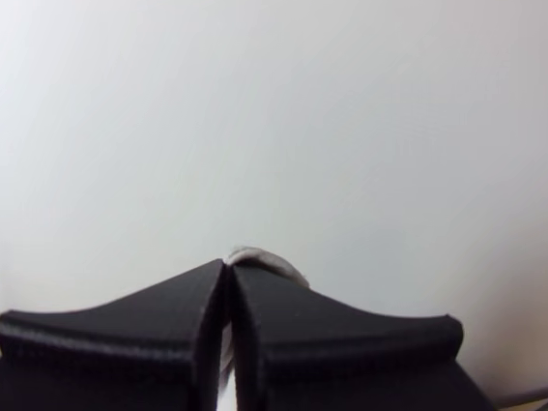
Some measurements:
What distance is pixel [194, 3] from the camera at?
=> Approximately 341 millimeters
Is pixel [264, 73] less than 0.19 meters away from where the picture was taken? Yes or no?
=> No
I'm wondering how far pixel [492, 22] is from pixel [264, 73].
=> Approximately 275 millimeters
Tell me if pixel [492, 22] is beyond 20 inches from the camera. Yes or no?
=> No
